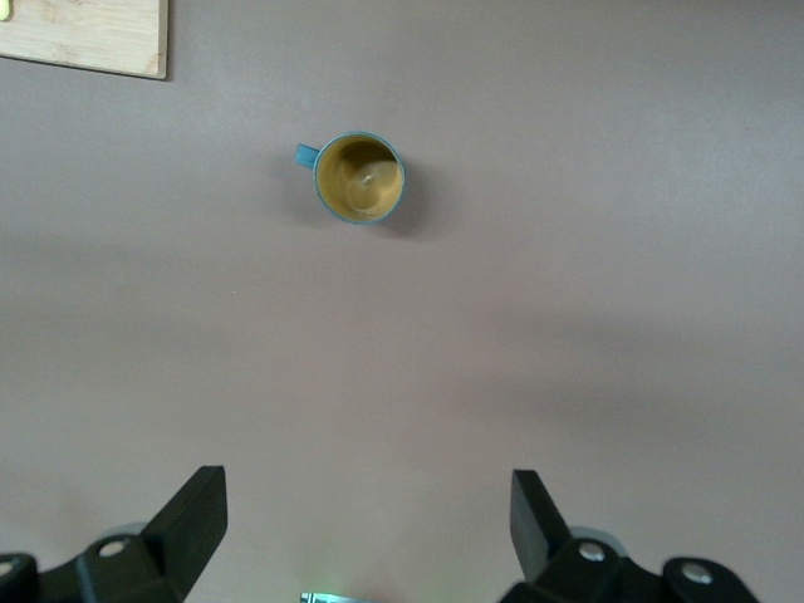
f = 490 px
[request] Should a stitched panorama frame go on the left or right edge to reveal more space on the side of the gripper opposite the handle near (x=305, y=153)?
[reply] right
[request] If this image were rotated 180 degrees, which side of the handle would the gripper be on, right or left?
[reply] left
